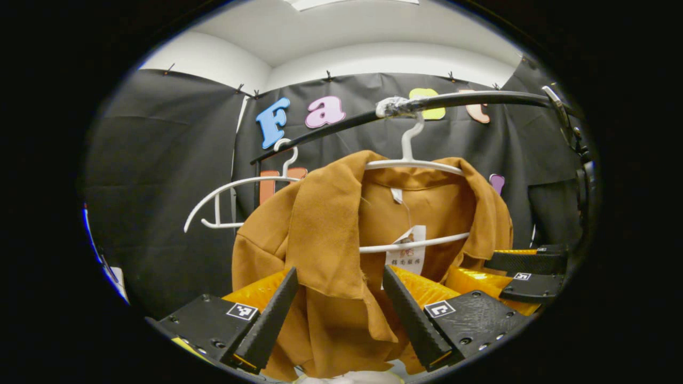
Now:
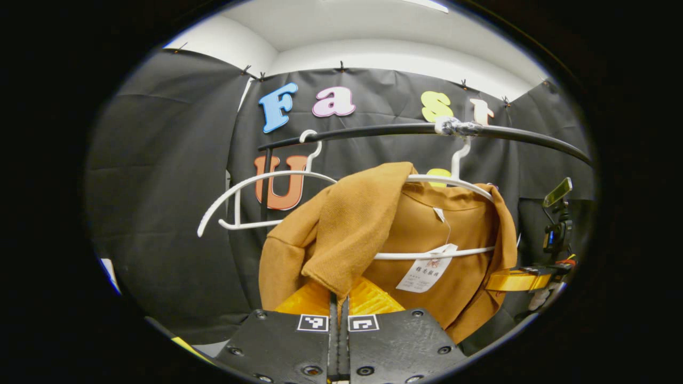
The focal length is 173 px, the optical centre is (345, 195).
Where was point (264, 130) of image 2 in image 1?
[263, 146]
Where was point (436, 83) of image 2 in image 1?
[423, 79]
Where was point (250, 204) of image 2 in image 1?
hidden
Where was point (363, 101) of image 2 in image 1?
[352, 107]
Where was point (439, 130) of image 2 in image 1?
[381, 112]
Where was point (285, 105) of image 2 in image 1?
[280, 120]
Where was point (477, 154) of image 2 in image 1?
[475, 147]
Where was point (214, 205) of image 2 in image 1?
[196, 207]
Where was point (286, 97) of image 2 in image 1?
[280, 112]
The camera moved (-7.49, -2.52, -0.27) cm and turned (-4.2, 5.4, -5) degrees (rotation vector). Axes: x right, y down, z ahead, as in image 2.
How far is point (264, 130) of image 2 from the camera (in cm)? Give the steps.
Same point in image 1: (263, 146)
Lens distortion: too large to triangulate
Estimated depth ≈ 78.0 cm
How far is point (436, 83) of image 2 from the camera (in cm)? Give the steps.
Same point in image 1: (423, 79)
Lens distortion: too large to triangulate
Estimated depth ≈ 64.0 cm
